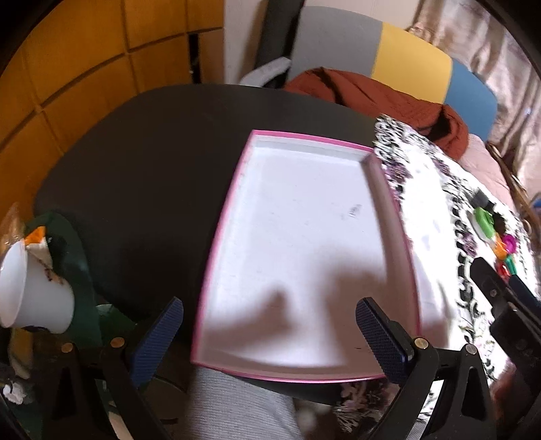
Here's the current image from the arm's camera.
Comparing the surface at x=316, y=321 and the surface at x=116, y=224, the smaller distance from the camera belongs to the surface at x=316, y=321.
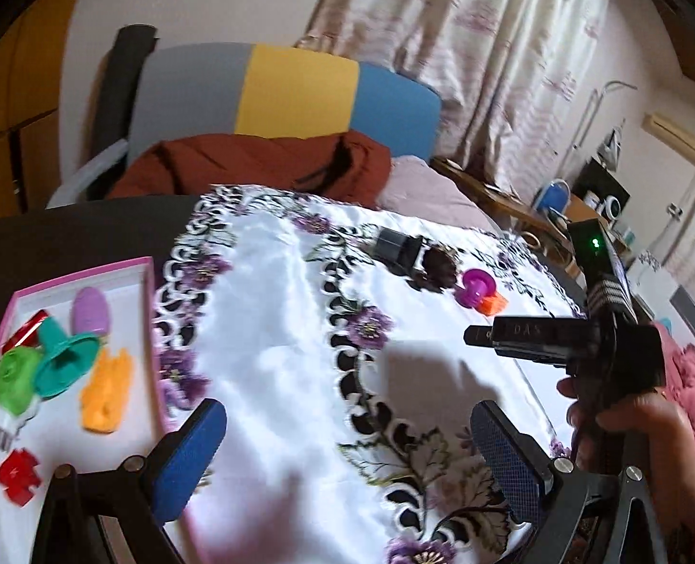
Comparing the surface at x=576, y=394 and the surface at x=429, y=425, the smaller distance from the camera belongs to the surface at x=576, y=394.
